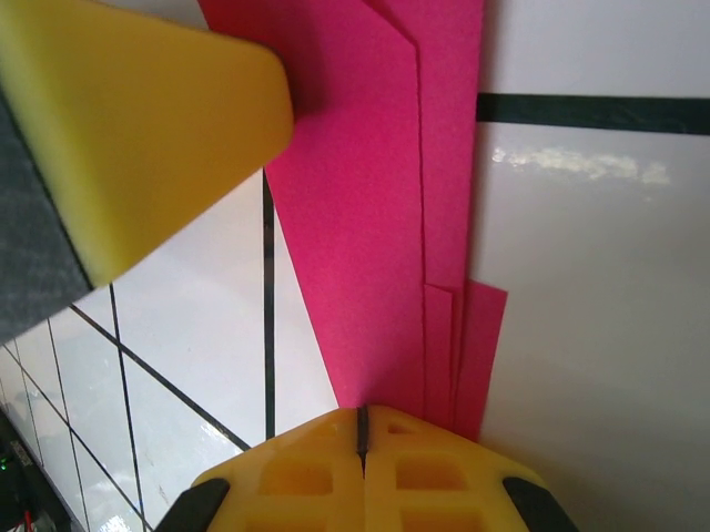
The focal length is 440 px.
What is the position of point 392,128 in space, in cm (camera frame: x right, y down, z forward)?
(0.6, -2.3, 7.2)

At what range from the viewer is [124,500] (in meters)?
0.23

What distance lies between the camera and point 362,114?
0.07m

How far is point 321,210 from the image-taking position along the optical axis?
8.7 cm

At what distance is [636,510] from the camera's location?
0.06 metres

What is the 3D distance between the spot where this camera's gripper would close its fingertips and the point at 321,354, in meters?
0.02

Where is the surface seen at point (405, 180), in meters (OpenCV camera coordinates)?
(0.008, -0.015, 0.073)

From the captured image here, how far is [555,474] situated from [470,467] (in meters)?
0.02

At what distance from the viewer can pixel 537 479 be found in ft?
0.21

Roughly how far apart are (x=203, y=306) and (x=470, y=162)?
9.5 centimetres

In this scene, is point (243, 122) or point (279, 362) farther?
point (279, 362)

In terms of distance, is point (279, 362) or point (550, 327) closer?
point (550, 327)

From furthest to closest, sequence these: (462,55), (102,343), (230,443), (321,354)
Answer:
1. (102,343)
2. (230,443)
3. (321,354)
4. (462,55)

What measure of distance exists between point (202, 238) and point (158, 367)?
0.225 feet

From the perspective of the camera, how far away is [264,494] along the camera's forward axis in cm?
6.1

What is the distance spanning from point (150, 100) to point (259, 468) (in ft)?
0.18

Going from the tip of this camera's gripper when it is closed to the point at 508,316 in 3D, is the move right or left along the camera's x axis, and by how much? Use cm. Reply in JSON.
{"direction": "right", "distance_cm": 2.3}

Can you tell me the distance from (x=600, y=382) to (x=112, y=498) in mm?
280

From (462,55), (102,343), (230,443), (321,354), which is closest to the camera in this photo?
(462,55)

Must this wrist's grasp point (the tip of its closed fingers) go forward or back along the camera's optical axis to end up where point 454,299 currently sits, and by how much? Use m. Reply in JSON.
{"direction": "back", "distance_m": 0.019}

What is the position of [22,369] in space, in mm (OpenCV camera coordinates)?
(-259, 77, 338)

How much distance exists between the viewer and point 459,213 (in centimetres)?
6.9

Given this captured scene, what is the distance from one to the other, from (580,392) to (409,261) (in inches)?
1.32

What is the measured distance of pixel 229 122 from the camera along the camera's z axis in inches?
2.49

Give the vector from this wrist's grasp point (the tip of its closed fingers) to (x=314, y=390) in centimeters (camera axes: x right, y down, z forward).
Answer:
(-1.2, -0.5, 1.3)

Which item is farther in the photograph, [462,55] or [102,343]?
[102,343]

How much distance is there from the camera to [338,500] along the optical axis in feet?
0.19
